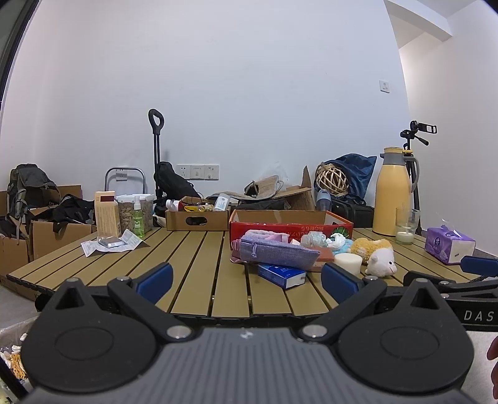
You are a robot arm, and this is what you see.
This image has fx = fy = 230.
**What is the true 3D distance from the brown cardboard box @ 196,218 to the blue tissue pack @ 282,275? Use a full sentence.**
The straight-line distance between the brown cardboard box @ 196,218 and the blue tissue pack @ 282,275 is 462 mm.

**The brown cardboard box @ 196,218 is how far from the camera? Use a full sentence.**
The depth at the brown cardboard box @ 196,218 is 768 mm.

**For the blue tissue pack @ 282,275 and the green spray bottle @ 138,218, which is farther from the camera? Use a full sentence.**
When the blue tissue pack @ 282,275 and the green spray bottle @ 138,218 are compared by camera distance, the farther is the green spray bottle.

